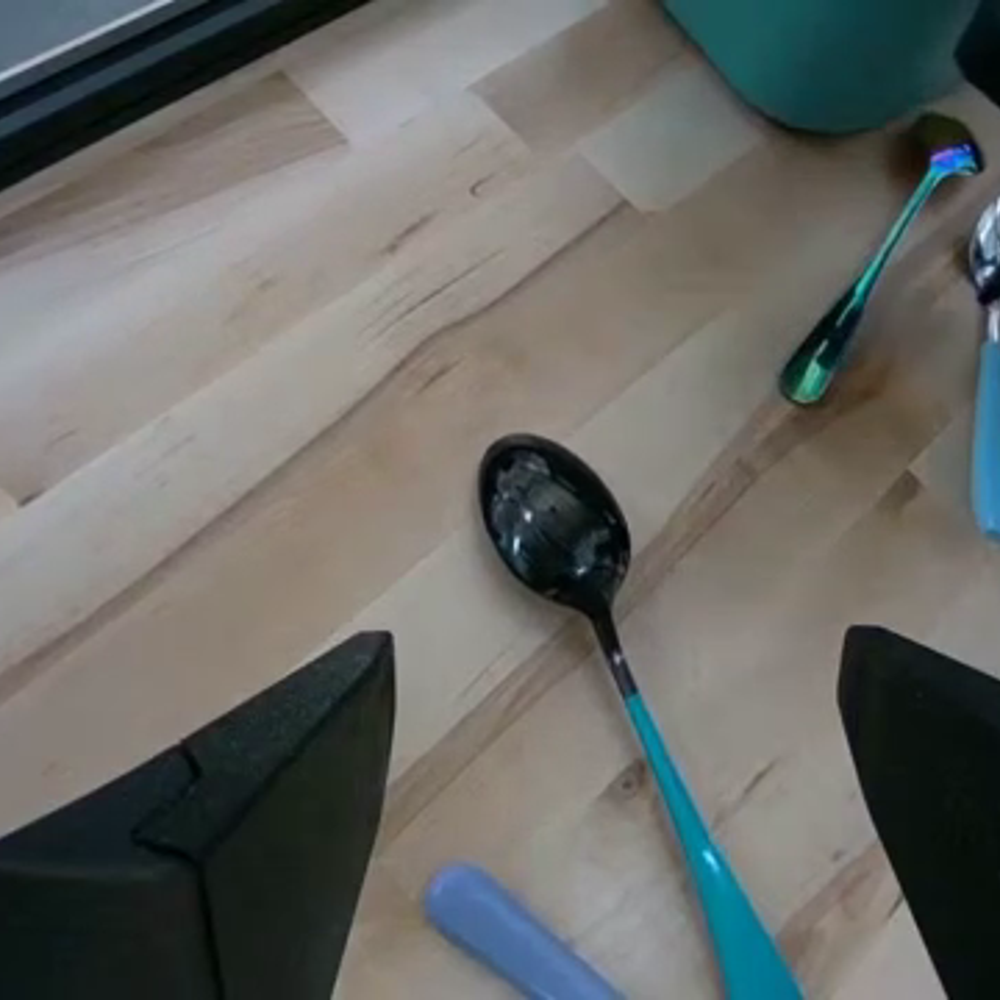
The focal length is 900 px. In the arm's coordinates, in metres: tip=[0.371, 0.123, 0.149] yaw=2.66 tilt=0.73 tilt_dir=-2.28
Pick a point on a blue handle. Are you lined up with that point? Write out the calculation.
Blue handle: at (995, 445)
Going straight down, the gripper lands at: (465, 773)
Gap right in the image ≈ 0.191 m
Gap up in the image ≈ 0.117 m
Image right, in the arm's axes = (cos(yaw), sin(yaw)) = (cos(2.66), sin(2.66)) = (-0.886, 0.463)
Image up, in the arm's axes = (-sin(yaw), cos(yaw)) = (-0.463, -0.886)
Move = gap right × image right + gap up × image up = 0.191 × (-0.886, 0.463) + 0.117 × (-0.463, -0.886) = (-0.223, -0.015) m
Target = tip + move = (0.371, 0.123) + (-0.223, -0.015) = (0.148, 0.108) m
Length of the move = √((-0.223)² + (-0.015)²) = 0.224 m
Lined up (within 0.02 m)? 0.224 ≥ 0.02, so no
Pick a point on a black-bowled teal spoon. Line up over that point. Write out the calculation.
Black-bowled teal spoon: at (551, 515)
Going straight down, the gripper lands at: (465, 773)
Gap right in the image ≈ 0.023 m
Gap up in the image ≈ 0.076 m
Image right, in the arm's axes = (cos(yaw), sin(yaw)) = (cos(2.66), sin(2.66)) = (-0.886, 0.463)
Image up, in the arm's axes = (-sin(yaw), cos(yaw)) = (-0.463, -0.886)
Move = gap right × image right + gap up × image up = 0.023 × (-0.886, 0.463) + 0.076 × (-0.463, -0.886) = (-0.056, -0.057) m
Target = tip + move = (0.371, 0.123) + (-0.056, -0.057) = (0.315, 0.066) m
Length of the move = √((-0.056)² + (-0.057)²) = 0.080 m
Already lined up (within 0.02 m)? 0.080 ≥ 0.02, so no
